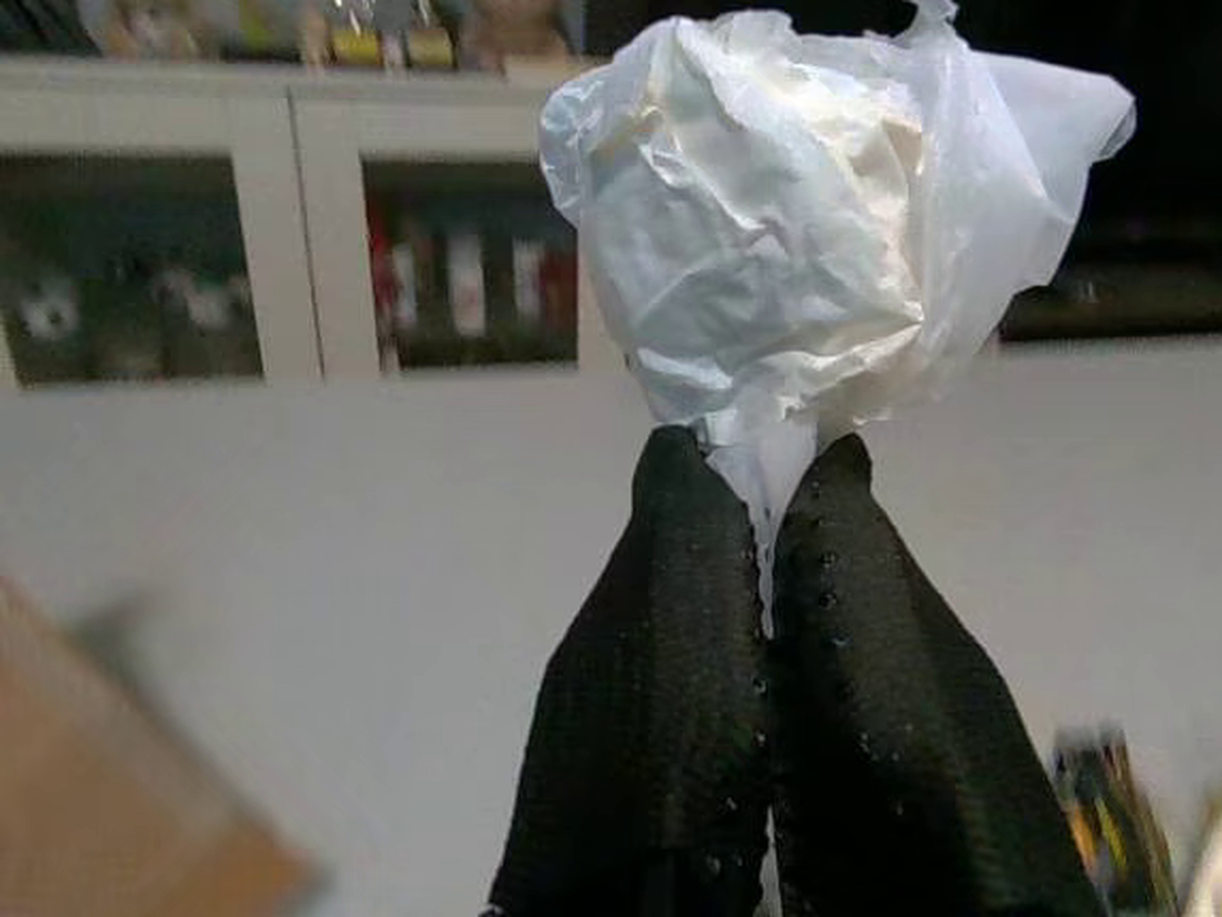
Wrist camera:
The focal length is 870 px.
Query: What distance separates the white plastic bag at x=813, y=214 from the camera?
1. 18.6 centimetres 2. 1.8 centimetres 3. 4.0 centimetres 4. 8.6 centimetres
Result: 4
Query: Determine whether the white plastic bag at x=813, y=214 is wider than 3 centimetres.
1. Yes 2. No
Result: 1
